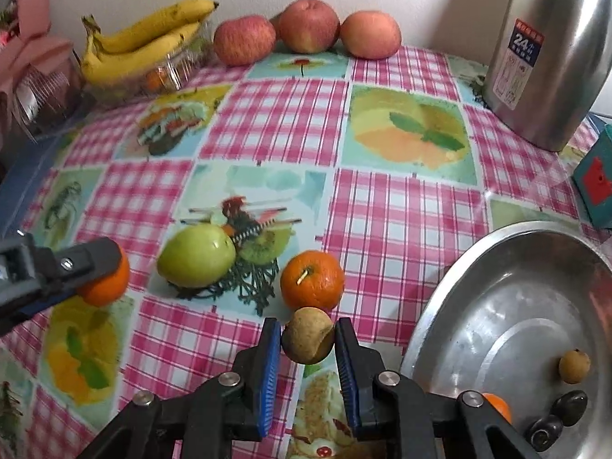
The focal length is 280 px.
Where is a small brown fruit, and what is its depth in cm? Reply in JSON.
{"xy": [308, 335], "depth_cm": 11.6}
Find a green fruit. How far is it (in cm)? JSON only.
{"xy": [196, 255], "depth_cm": 15.7}
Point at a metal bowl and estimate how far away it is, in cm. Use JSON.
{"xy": [511, 320], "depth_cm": 15.1}
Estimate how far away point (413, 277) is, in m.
0.171
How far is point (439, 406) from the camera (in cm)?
6.6
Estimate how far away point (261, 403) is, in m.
0.070
